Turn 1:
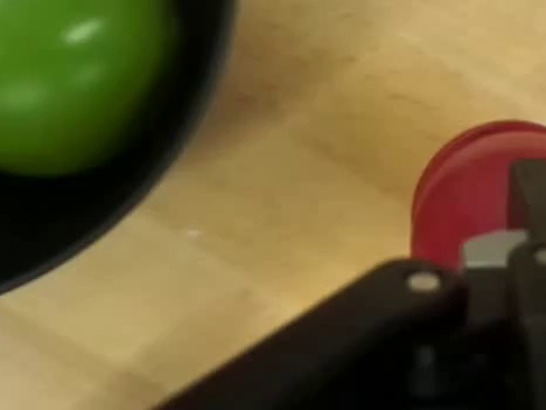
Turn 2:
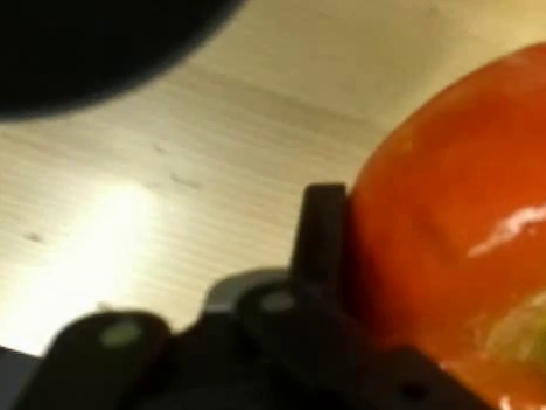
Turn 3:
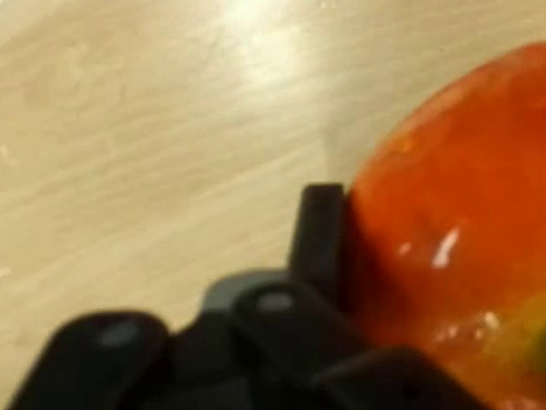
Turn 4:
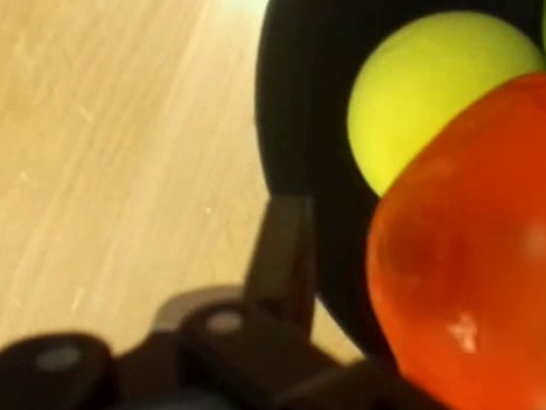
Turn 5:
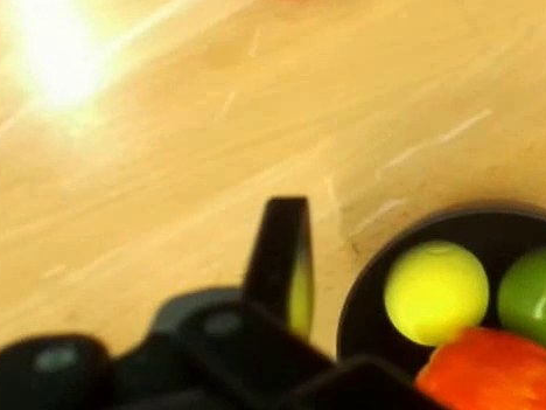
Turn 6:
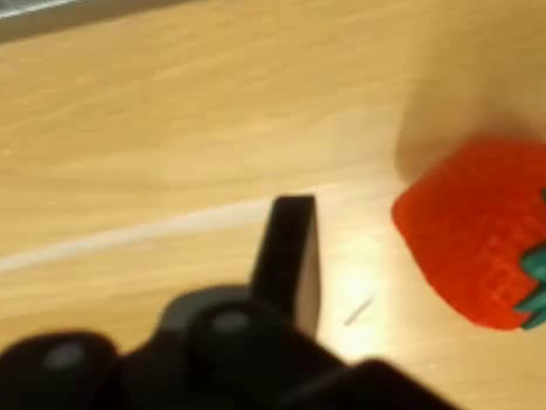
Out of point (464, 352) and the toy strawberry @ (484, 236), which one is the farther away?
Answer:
point (464, 352)
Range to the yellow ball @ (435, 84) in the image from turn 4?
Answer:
224mm
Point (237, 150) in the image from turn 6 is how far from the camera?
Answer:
206mm
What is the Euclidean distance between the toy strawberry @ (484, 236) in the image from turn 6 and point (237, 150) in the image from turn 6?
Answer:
68mm
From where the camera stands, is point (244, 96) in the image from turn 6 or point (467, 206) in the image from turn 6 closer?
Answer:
point (467, 206) in the image from turn 6
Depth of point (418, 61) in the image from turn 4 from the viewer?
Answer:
229mm
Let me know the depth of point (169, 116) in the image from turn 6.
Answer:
205mm
